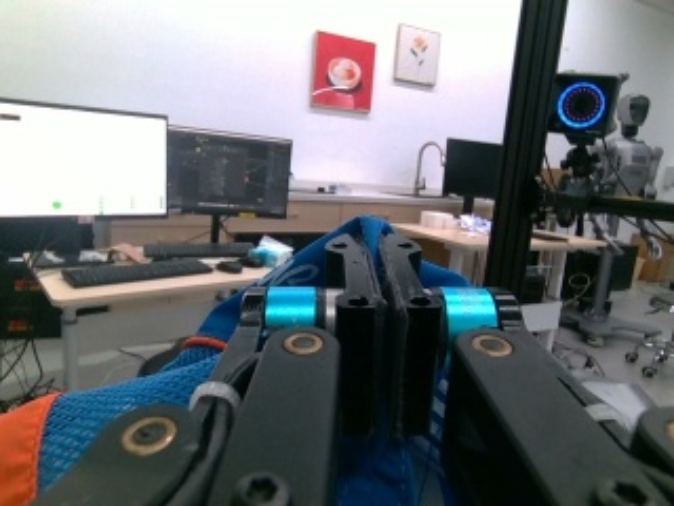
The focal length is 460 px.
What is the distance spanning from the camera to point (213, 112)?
9.542 feet

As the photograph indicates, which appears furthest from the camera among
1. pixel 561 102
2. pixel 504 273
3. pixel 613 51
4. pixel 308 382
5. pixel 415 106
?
pixel 613 51

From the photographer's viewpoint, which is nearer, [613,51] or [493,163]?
[493,163]

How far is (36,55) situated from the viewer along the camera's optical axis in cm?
240.6

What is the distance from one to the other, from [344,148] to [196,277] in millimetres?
2189

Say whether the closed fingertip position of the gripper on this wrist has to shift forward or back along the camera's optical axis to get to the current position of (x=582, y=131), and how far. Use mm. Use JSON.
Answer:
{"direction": "forward", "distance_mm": 869}

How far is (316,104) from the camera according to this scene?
3.238 meters

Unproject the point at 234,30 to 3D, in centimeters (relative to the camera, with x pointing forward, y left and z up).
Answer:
(286.8, 64.9, 140.8)

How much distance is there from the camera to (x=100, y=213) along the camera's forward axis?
1.493 meters

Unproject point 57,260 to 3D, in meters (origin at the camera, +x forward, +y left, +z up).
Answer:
(1.448, 0.903, -0.024)

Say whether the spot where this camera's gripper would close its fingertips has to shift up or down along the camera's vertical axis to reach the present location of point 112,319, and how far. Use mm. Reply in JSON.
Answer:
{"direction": "down", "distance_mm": 232}

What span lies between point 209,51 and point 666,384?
3250 millimetres

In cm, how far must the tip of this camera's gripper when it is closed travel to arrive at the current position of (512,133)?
121.0

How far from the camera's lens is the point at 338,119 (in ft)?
10.925

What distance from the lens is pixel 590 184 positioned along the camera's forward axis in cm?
106.9

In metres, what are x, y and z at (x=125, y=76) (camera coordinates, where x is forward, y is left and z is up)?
(2.628, 1.239, 1.029)

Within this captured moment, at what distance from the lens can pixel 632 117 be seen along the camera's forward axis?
2948 millimetres

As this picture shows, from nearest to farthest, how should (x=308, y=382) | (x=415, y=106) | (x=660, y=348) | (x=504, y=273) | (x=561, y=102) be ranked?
(x=308, y=382)
(x=561, y=102)
(x=504, y=273)
(x=660, y=348)
(x=415, y=106)

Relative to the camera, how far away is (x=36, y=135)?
1.348 m

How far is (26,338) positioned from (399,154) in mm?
2756

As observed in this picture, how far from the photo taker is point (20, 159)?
1333mm

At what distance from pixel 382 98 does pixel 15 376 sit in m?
2.866

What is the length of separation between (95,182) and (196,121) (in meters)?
1.532

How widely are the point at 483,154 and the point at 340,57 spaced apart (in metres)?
1.232

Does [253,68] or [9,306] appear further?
[253,68]

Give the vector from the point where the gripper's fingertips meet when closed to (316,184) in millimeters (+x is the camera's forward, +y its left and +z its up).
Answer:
(3031, 147, 477)

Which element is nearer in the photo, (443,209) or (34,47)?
(34,47)
